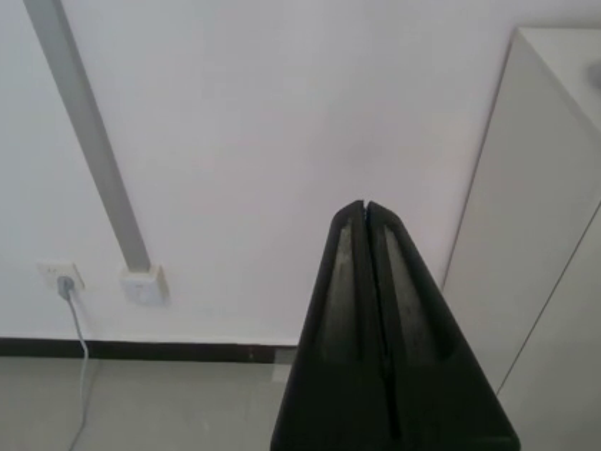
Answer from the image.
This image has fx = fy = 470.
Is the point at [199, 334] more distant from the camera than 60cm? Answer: Yes
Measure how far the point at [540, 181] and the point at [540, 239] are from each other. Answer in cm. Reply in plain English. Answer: I get 6.8cm.
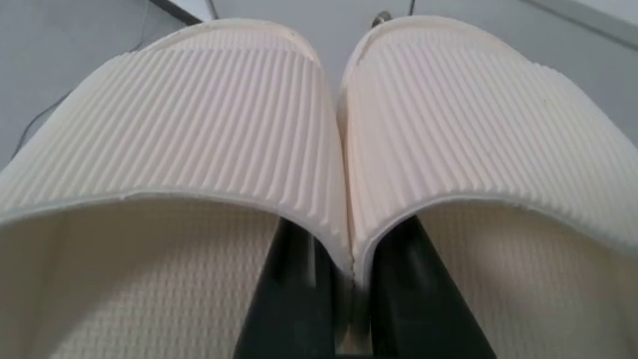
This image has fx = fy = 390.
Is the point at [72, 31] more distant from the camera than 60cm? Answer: Yes
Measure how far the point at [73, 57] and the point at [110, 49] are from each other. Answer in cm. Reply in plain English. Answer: I get 13.6cm.
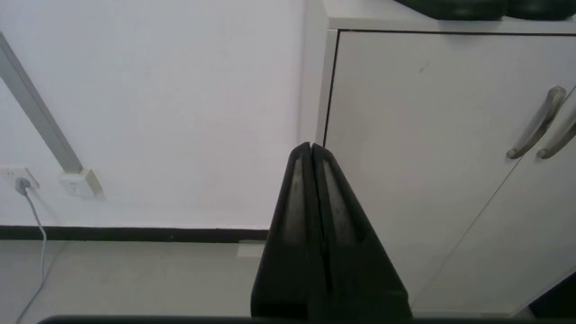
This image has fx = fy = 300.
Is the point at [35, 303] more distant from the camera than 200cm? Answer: No
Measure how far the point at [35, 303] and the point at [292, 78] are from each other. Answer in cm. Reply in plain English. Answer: I get 97.8cm.
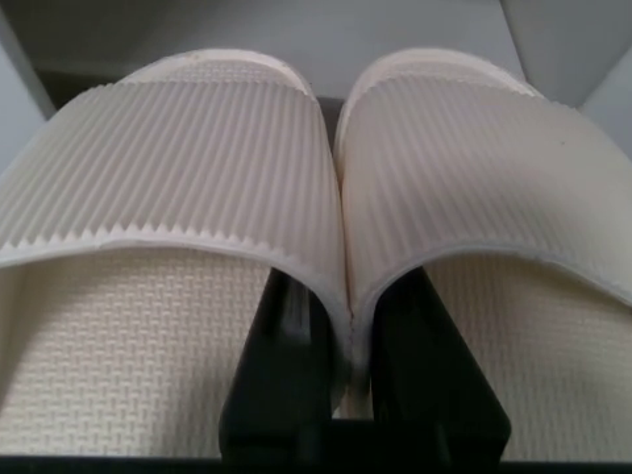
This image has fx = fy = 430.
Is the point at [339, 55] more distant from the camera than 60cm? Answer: No
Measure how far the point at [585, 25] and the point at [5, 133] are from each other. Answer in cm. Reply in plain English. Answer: I get 28.4cm.
